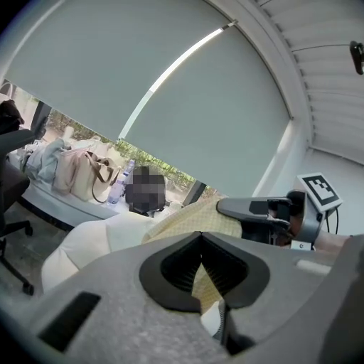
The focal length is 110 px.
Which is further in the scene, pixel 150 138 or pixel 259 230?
pixel 150 138

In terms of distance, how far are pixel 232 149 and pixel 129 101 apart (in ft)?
3.294

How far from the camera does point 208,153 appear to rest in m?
0.933

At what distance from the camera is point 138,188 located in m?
0.824

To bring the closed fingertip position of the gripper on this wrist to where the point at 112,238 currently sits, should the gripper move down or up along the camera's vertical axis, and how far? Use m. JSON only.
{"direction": "down", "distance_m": 0.251}

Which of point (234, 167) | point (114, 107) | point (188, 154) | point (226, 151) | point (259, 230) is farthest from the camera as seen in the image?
point (234, 167)

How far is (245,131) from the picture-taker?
96.9 centimetres

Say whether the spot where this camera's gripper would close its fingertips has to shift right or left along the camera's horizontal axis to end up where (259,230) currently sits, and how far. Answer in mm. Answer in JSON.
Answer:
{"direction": "right", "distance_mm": 82}

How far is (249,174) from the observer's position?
1.231 meters

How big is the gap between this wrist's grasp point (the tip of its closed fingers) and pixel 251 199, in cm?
7.8

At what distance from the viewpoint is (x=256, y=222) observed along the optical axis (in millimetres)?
118

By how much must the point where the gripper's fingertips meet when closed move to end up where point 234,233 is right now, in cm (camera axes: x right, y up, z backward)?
(4.1, -2.0, -1.6)

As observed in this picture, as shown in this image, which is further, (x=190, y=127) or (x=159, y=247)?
(x=190, y=127)

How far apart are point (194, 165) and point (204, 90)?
0.649m

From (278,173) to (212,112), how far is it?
1318 millimetres

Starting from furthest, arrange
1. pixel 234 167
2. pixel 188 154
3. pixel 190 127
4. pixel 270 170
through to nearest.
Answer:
pixel 270 170 > pixel 234 167 > pixel 188 154 > pixel 190 127

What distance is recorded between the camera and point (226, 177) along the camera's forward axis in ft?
3.641

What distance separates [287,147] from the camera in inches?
45.28

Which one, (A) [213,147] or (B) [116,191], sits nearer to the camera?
(B) [116,191]

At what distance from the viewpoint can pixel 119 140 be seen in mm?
693

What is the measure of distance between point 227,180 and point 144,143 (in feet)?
3.010

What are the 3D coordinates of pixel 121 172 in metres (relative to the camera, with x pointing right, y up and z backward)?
(-0.443, 0.062, -0.761)

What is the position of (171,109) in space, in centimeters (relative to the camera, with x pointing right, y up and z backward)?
(-9.2, 53.2, -71.3)

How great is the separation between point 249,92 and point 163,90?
2.960 feet

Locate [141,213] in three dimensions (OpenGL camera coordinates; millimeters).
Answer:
(-304, -231, -773)

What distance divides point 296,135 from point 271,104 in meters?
0.732

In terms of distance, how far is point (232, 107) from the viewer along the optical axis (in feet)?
2.708
